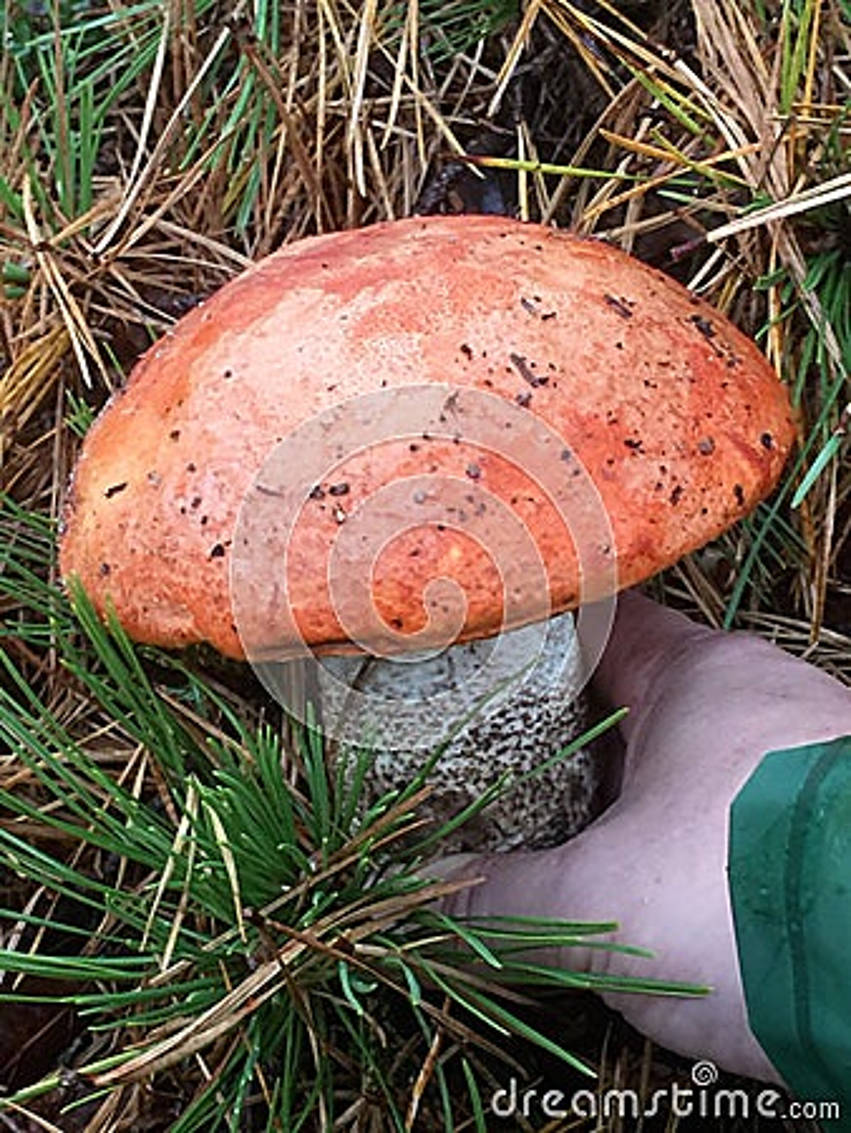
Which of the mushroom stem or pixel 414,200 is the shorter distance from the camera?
The mushroom stem.
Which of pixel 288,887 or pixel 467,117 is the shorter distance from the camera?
Pixel 288,887.
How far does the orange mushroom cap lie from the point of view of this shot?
379 millimeters.
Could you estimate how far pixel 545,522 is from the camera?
377 millimeters.
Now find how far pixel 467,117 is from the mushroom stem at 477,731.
208 millimeters.
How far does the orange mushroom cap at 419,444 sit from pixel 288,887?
96 millimeters.
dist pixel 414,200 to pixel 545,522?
197 millimeters.
